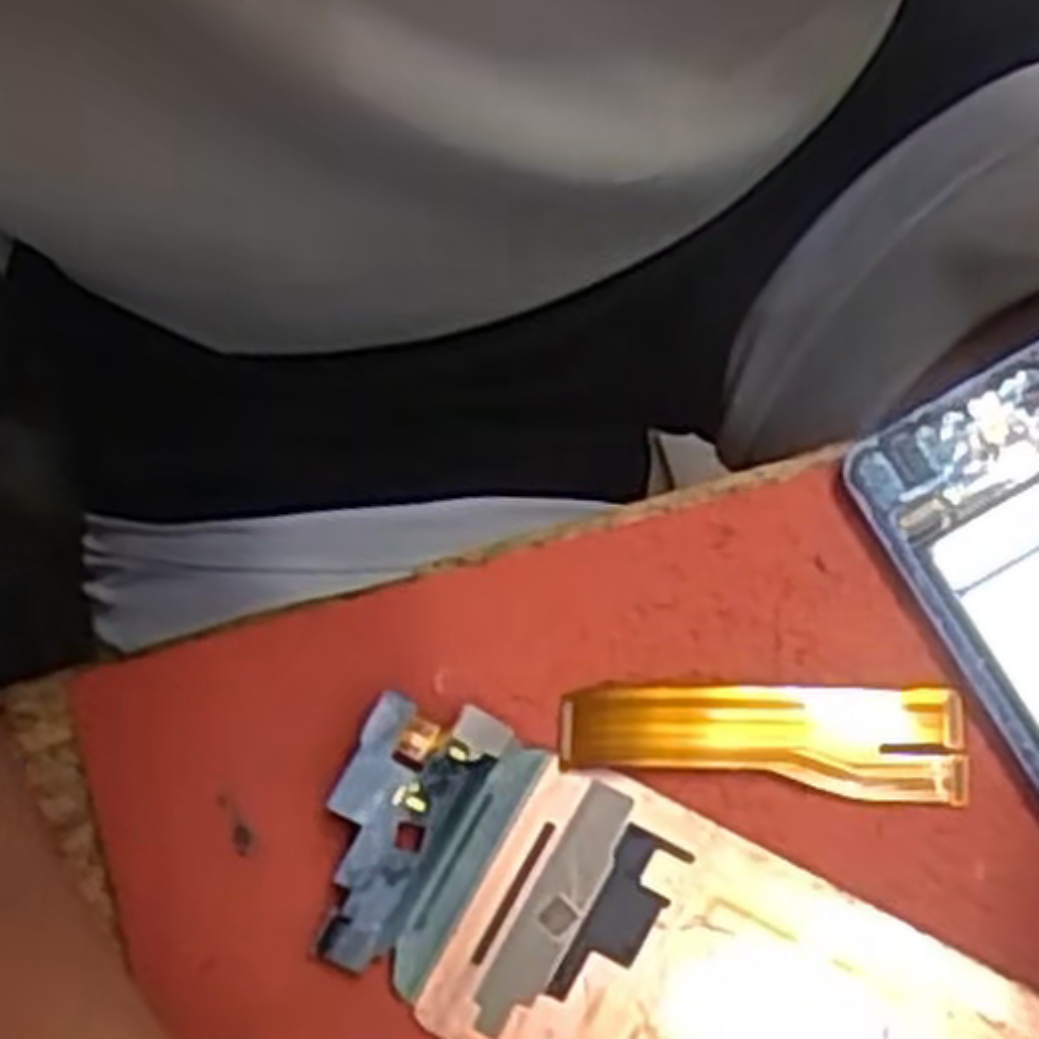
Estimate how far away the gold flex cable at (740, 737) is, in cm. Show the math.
Edges: (560, 742), (968, 747)
True size ≈ 9.2 cm
Size in the image = √((968 - 560)² + (747 - 742)²) = 408 px
Focal length ≈ 1500 px
Distance from the camera = focal length · true size / size in the image = 1500 · 9.2 / 408 = 33.8 cm
